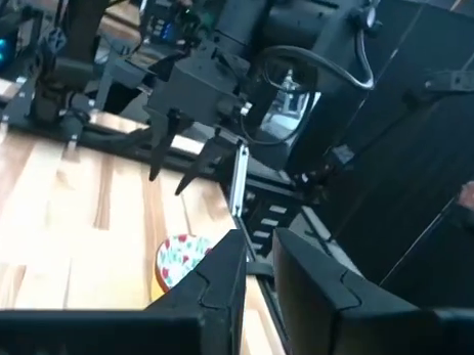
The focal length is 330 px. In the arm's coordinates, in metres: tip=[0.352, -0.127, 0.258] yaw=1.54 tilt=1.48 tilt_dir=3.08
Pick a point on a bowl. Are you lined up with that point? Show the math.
Bowl: pixel (184, 249)
Going straight down, the gripper lands: below the picture
Gap right in the picture ≈ 0.008 m
Gap up in the picture ≈ 0.276 m
Picture right, in the arm's axes = (cos(yaw), sin(yaw)) = (cos(1.54), sin(1.54)) = (0.031, 1.000)
Picture up, in the arm's axes = (-sin(yaw), cos(yaw)) = (-1.000, 0.031)
Move = gap right * picture right + gap up * picture up = 0.008 * (0.031, 1.000) + 0.276 * (-1.000, 0.031) = (-0.276, 0.017) m
Target = tip + move = (0.352, -0.127) + (-0.276, 0.017) = (0.076, -0.110) m
Length of the move = sqrt((-0.276)^2 + 0.017^2) = 0.277 m
Lined up (within 0.02 m)? 0.277 >= 0.02, so no
